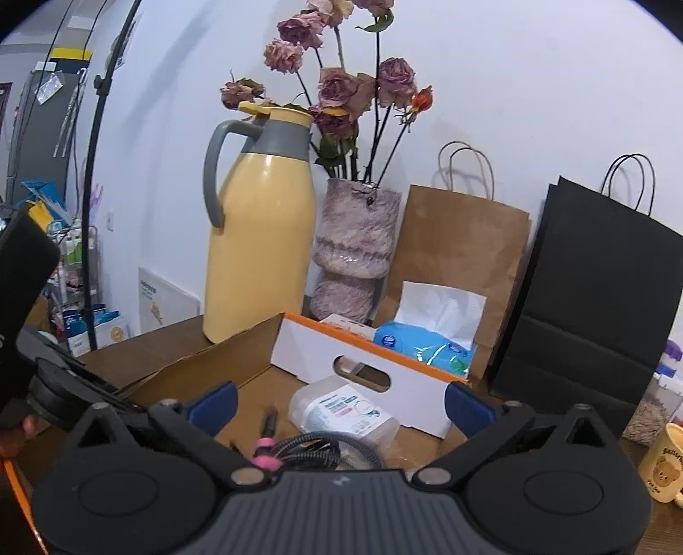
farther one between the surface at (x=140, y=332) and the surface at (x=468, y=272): The surface at (x=140, y=332).
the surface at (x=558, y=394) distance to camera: 15 inches.
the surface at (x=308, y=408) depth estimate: 10 inches.
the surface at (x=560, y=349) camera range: 14 inches.
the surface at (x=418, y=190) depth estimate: 20 inches.
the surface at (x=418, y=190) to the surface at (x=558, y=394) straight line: 16 inches.
